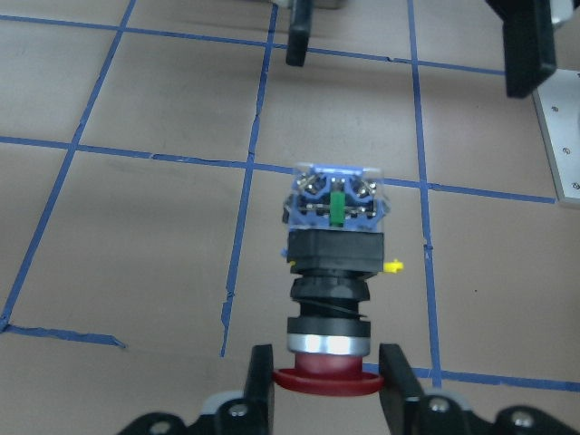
Q: pointing at the button @ 333,263: required horizontal and vertical move
Give it in mm. Roughly is fine.
A: right by 1, then up by 46
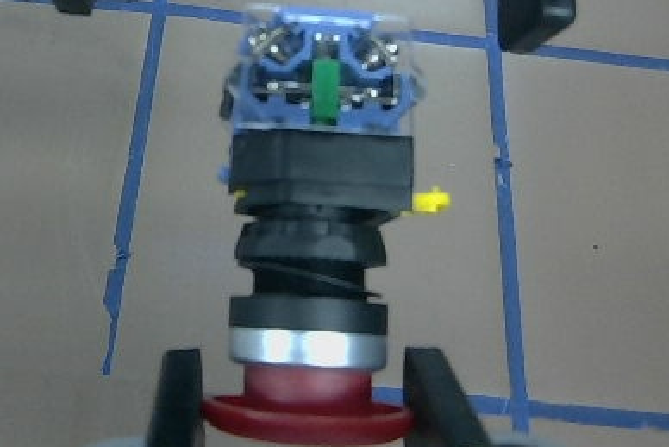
Q: pointing at the button @ 318,194: required horizontal and vertical move
Give it in mm. Roughly is fine.
A: right by 1, then up by 46
